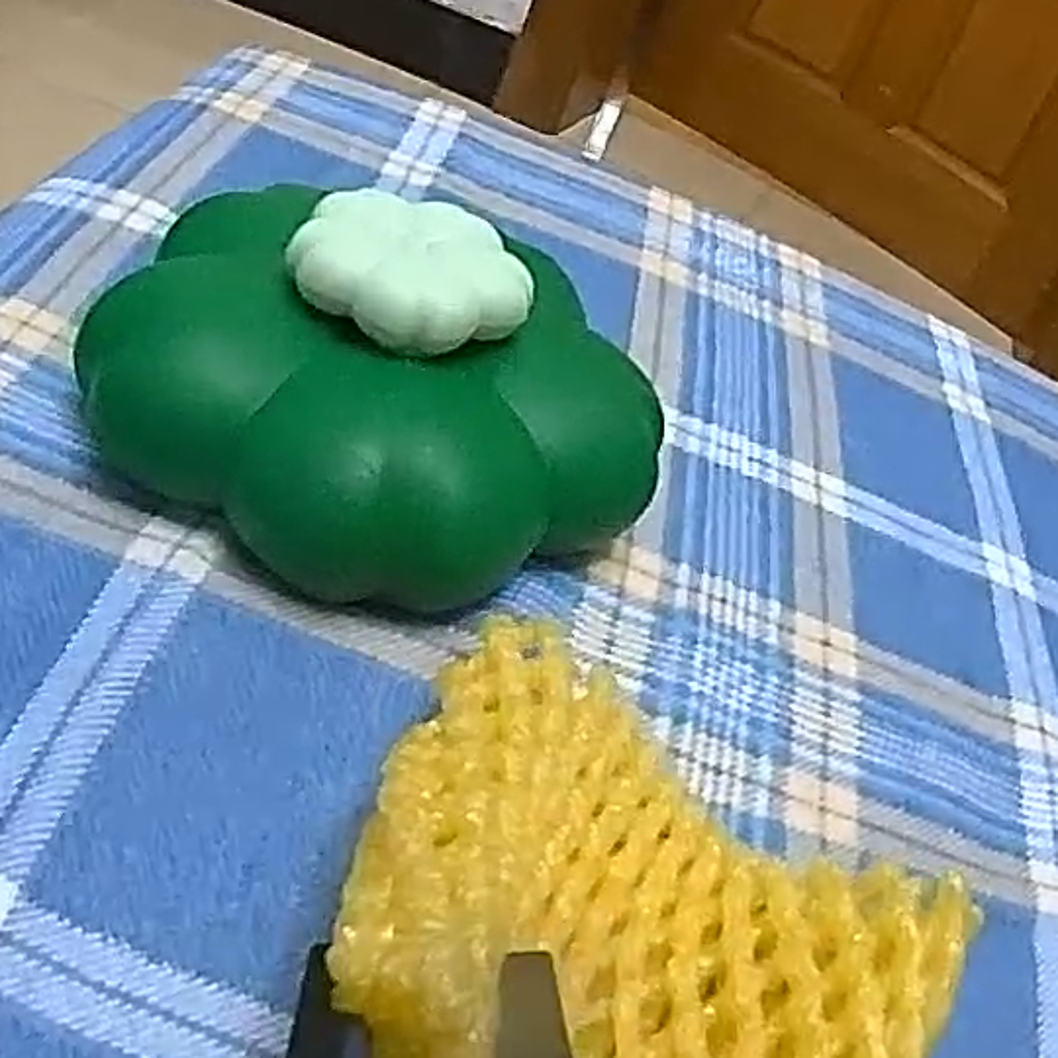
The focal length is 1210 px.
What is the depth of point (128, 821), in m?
0.144
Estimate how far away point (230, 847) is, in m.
0.146
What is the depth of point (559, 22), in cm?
157.5
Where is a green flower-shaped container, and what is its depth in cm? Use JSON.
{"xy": [383, 479], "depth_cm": 16.4}
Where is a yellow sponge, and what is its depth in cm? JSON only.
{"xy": [774, 1002], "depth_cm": 13.1}
